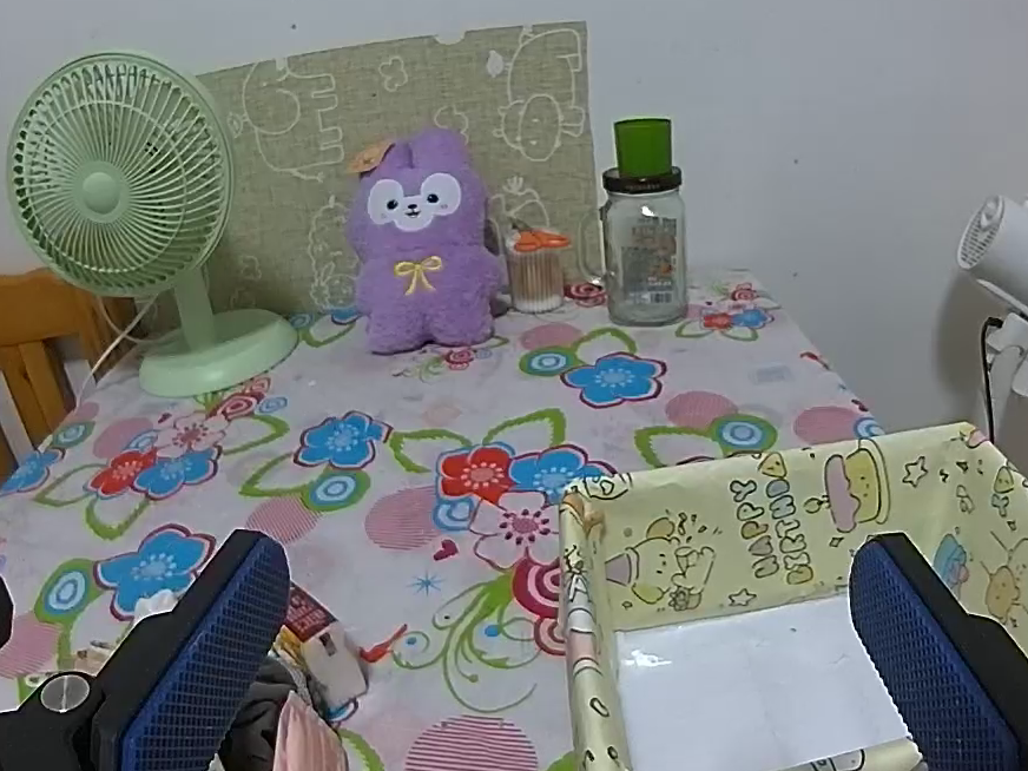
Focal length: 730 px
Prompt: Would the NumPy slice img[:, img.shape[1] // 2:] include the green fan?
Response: no

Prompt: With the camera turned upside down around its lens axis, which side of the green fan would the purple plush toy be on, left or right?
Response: left

